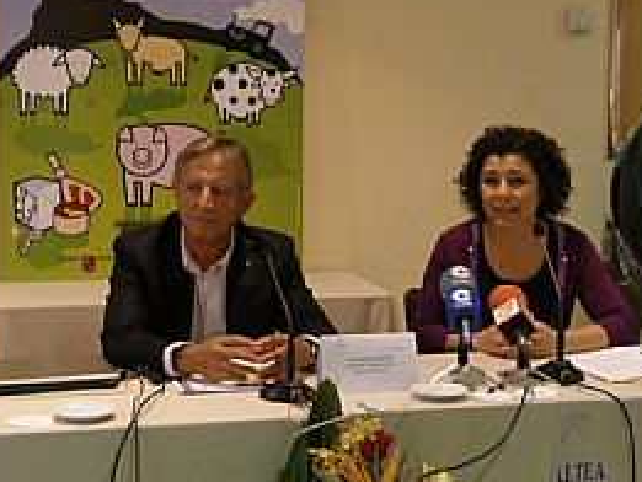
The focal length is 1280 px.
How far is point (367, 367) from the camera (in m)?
2.38
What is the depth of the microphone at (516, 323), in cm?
268.8
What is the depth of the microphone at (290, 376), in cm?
234.6
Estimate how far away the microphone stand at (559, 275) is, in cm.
249.6
